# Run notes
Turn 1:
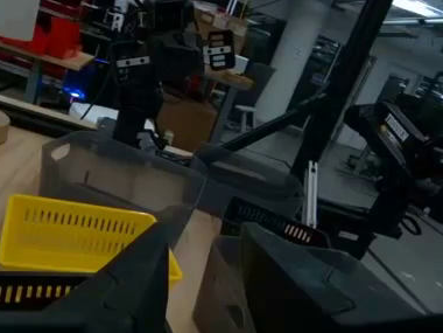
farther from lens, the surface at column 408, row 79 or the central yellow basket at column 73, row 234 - the surface at column 408, row 79
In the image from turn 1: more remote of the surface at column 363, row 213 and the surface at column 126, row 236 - the surface at column 363, row 213
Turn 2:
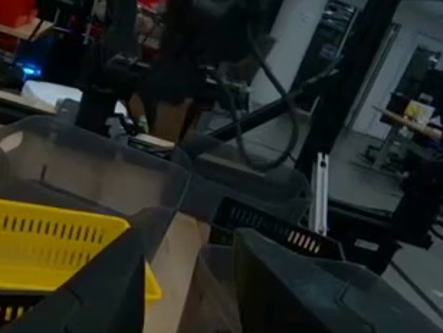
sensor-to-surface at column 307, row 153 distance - 76.4 cm
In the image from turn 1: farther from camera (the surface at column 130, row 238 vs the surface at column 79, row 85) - the surface at column 79, row 85
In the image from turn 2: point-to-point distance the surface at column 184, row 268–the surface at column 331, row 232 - 39.0 cm
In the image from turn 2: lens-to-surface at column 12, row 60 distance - 267.8 cm
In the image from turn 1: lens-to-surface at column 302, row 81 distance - 428.0 cm
